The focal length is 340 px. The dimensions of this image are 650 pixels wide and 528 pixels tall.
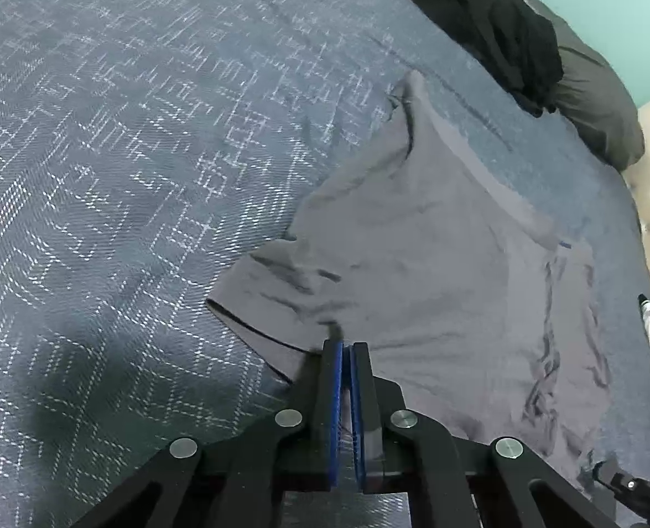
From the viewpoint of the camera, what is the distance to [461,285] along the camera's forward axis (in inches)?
7.62

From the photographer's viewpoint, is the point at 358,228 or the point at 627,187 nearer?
the point at 358,228

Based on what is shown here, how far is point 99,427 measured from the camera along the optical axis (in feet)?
0.26

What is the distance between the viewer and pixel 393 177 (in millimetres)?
191

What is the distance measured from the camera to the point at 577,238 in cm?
39.5

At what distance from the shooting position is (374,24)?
0.28 m

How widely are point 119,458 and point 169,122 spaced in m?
0.13

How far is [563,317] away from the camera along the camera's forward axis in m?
0.27

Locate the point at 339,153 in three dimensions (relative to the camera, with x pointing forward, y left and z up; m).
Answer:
(0.176, -0.007, 0.058)

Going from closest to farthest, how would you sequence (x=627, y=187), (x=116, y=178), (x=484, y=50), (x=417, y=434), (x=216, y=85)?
(x=417, y=434) → (x=116, y=178) → (x=216, y=85) → (x=484, y=50) → (x=627, y=187)

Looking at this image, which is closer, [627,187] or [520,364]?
[520,364]

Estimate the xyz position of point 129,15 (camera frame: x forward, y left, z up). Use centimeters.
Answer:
(12.8, 11.0, 13.5)

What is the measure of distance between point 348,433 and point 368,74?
0.753ft

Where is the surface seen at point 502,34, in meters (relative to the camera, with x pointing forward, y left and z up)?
(0.440, -0.302, 0.402)

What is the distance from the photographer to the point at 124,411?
87mm

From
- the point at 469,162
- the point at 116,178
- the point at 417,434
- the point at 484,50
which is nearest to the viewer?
the point at 417,434

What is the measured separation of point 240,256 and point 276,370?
4.5cm

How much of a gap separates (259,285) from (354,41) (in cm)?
22.3

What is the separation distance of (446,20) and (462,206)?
39.3 centimetres

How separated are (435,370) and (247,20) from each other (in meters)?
0.24

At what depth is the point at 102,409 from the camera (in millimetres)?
83

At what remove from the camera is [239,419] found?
107mm

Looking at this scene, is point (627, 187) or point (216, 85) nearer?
point (216, 85)
